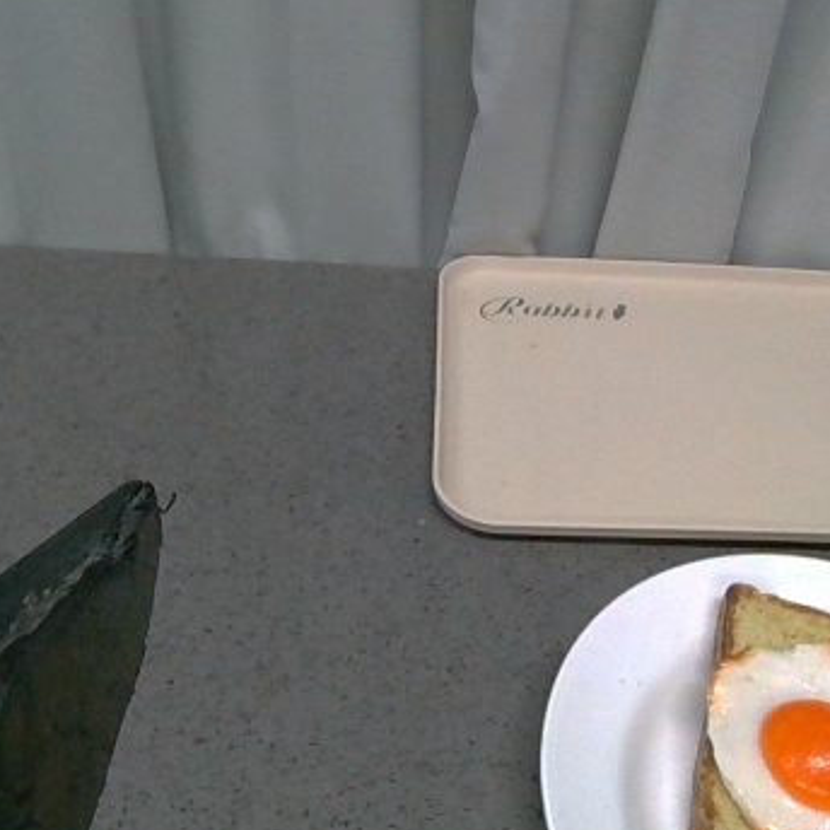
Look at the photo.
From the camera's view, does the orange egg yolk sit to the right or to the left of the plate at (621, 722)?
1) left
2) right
2
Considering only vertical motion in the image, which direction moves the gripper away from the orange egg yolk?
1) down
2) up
2
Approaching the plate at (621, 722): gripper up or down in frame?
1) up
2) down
2
